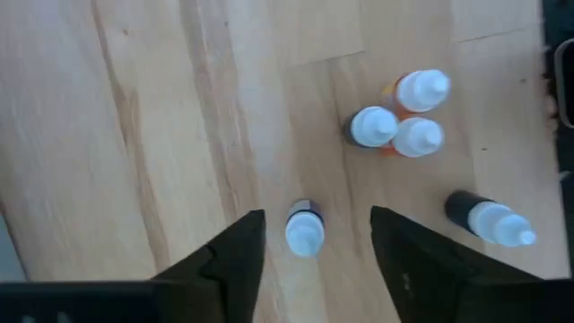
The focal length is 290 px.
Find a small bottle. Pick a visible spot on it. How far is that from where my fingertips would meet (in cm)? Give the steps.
Where the fingertips would meet: at (316, 215), depth: about 11.0 cm
Small bottle: at (487, 218), depth: about 12.6 cm
Forward = object depth - fingertip depth = 12.6 - 11.0 = 1.6 cm
Right of the fingertips: about 7.7 cm
Down from the fingertips: about 0.4 cm
Total distance = sqrt(forward^2 + right^2 + down^2) = sqrt(1.6^2 + 7.7^2 + 0.4^2) = 7.9 cm
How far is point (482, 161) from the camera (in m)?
0.157
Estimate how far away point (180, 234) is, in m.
0.167
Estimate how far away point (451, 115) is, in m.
0.155
